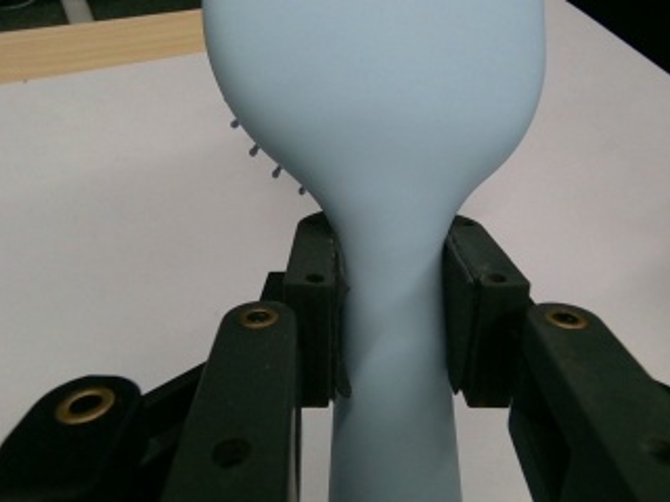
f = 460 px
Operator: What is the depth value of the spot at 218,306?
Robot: About 25.4 cm.
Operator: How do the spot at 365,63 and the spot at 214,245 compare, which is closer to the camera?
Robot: The spot at 365,63 is closer.
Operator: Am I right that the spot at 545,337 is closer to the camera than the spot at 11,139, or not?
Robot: Yes.
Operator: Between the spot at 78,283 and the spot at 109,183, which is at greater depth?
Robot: The farther one is the spot at 109,183.
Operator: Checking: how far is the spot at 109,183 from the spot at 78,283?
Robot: About 7.3 cm.
